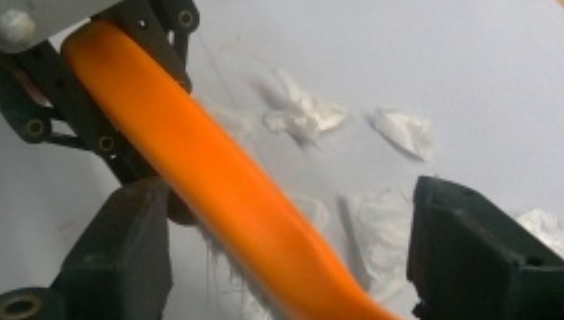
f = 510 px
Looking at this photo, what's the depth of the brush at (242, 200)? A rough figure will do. 13 cm from the camera.
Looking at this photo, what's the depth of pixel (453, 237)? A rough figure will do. 9 cm from the camera.
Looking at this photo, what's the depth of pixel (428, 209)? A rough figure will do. 10 cm from the camera.
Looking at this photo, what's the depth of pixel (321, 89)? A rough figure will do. 33 cm from the camera.
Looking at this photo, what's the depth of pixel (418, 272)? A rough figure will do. 10 cm from the camera.
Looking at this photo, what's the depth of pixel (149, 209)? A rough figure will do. 9 cm from the camera.
